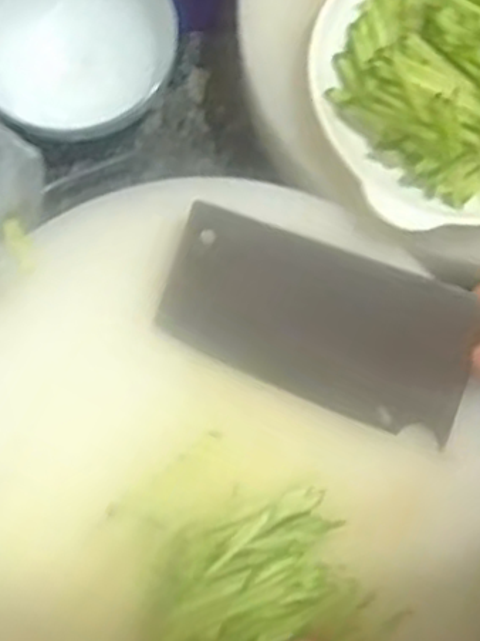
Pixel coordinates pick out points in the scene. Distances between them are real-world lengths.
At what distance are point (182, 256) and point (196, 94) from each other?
0.643ft

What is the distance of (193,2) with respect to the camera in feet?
2.227

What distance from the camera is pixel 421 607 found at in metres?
0.535

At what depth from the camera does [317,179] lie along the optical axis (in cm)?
58.2

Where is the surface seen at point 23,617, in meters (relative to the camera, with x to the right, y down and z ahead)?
(-0.118, 0.159, 0.544)

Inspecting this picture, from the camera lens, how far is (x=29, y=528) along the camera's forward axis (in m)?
0.554

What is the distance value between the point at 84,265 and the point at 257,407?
0.136m

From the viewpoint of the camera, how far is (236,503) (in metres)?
0.549

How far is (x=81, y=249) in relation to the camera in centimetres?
55.9

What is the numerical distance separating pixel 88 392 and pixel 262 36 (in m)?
0.263

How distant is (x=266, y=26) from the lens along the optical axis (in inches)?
23.67

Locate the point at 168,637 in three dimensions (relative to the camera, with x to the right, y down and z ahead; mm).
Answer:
(-37, 166, 527)

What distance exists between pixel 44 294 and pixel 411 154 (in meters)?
0.242

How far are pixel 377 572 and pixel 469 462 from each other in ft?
0.268

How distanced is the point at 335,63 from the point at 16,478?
32.1cm

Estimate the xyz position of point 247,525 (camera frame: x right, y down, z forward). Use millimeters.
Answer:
(6, 113, 543)

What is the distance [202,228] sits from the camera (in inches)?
21.55

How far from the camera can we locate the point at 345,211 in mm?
575

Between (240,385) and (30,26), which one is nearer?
(240,385)
